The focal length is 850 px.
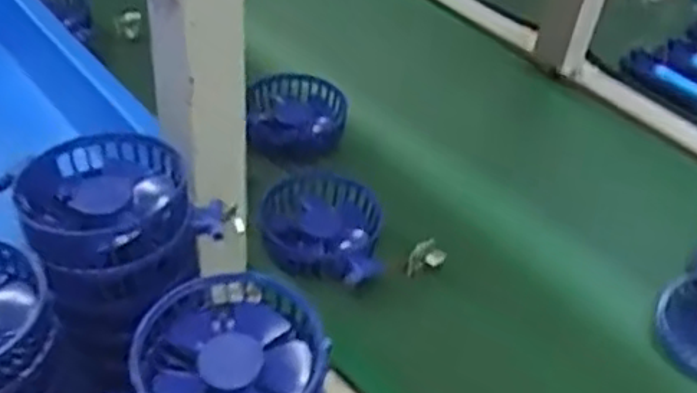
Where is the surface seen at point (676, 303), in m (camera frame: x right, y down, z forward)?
(0.229, 0.075, 0.600)

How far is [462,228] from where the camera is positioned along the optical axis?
65.6 centimetres

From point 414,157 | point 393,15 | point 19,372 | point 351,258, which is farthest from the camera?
point 393,15

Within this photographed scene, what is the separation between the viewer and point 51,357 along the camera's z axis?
0.42 meters

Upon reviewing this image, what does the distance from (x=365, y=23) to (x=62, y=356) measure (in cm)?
58.3

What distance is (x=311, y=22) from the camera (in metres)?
0.91

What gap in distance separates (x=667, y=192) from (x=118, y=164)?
0.46 m

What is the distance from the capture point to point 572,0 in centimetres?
76.7

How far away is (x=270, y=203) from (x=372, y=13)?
0.38m

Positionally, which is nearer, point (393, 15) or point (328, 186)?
point (328, 186)

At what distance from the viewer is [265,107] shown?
715 mm

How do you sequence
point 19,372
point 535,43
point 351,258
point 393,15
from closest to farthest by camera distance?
1. point 19,372
2. point 351,258
3. point 535,43
4. point 393,15

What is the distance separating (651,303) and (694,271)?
0.04m

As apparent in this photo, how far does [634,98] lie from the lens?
0.81 metres

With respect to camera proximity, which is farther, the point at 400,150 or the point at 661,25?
the point at 661,25

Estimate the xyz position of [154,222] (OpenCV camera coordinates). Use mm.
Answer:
(-100, 13, 434)

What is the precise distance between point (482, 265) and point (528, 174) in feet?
0.43

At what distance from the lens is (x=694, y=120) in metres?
0.80

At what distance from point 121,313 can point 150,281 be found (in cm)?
2.2

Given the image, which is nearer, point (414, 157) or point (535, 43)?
point (414, 157)

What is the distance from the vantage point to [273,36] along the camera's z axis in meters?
0.89

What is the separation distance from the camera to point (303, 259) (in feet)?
1.96

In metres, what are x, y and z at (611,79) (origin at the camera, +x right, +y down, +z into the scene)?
(0.249, -0.110, 0.819)
